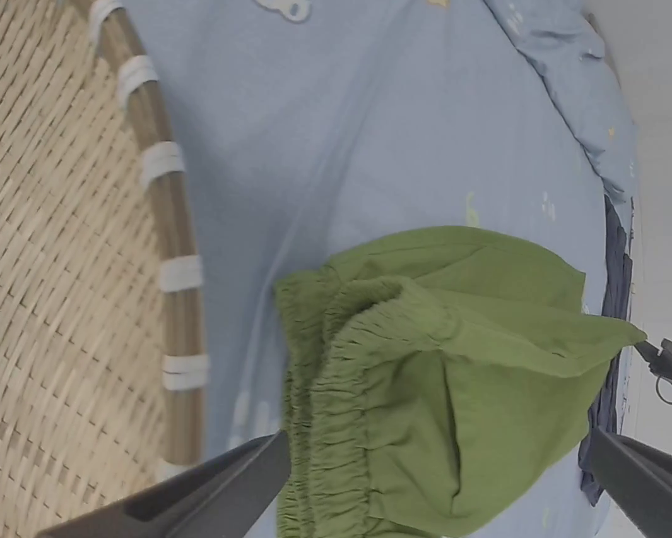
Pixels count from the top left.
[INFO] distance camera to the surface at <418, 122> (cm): 24.4
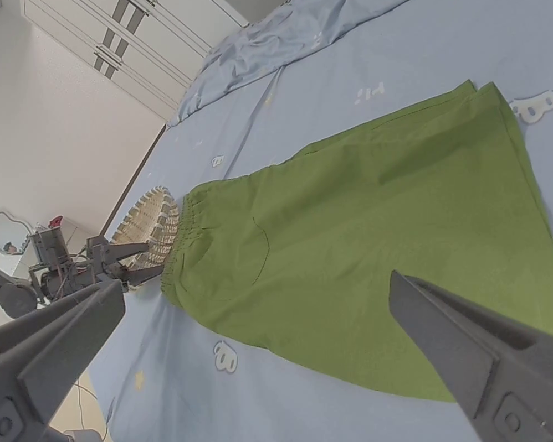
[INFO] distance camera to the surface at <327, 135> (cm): 41.7
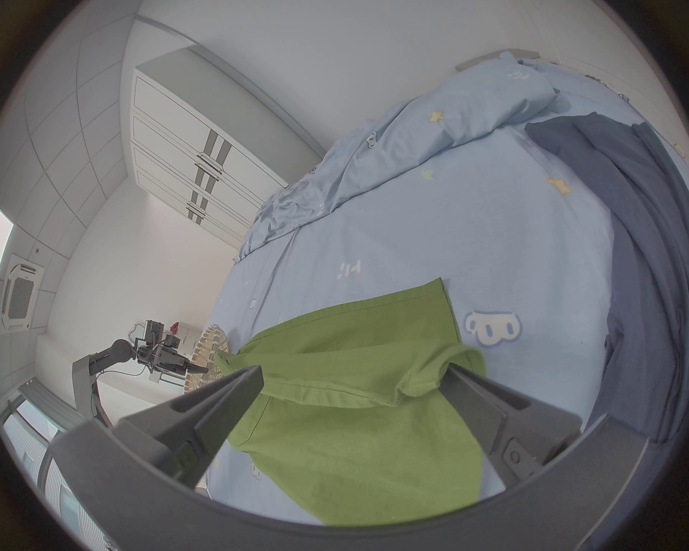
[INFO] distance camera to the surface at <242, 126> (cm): 92.7
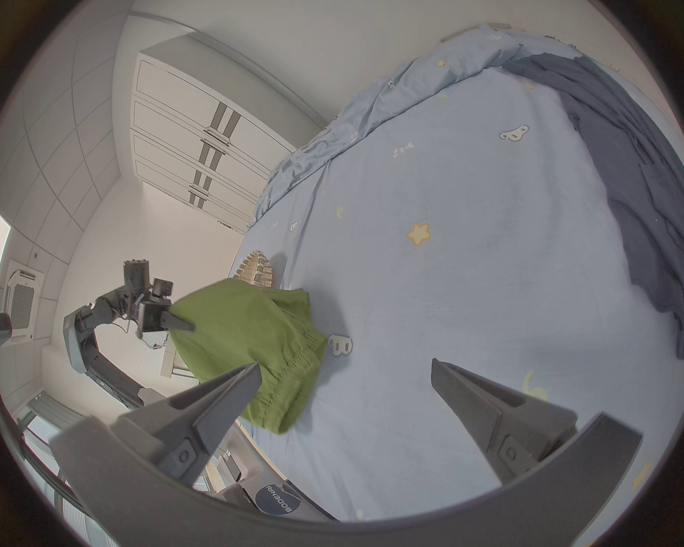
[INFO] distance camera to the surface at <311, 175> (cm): 71.0
